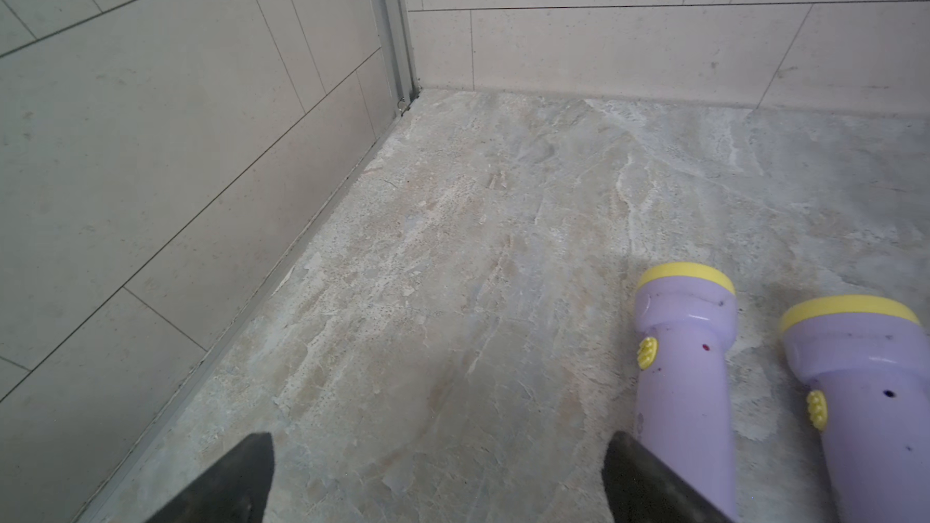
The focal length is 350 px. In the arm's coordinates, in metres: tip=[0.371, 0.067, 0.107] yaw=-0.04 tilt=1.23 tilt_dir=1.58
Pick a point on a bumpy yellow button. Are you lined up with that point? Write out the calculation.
Bumpy yellow button: at (814, 401)
Spot straight below the gripper: (465, 512)
Error right in the picture ≈ 0.163 m
Error up in the picture ≈ 0.033 m
Picture right, in the arm's axes = (cos(yaw), sin(yaw)) = (cos(-0.04), sin(-0.04)) = (0.999, -0.040)
Picture up, in the arm's axes = (-sin(yaw), cos(yaw)) = (0.040, 0.999)
Move = error right * picture right + error up * picture up = 0.163 * (0.999, -0.040) + 0.033 * (0.040, 0.999) = (0.164, 0.026) m
New position = tip + move = (0.371, 0.067) + (0.164, 0.026) = (0.535, 0.093) m
Length of the move = sqrt(0.164^2 + 0.026^2) = 0.166 m
Lined up (within 0.02 m)? 0.166 >= 0.02, so no
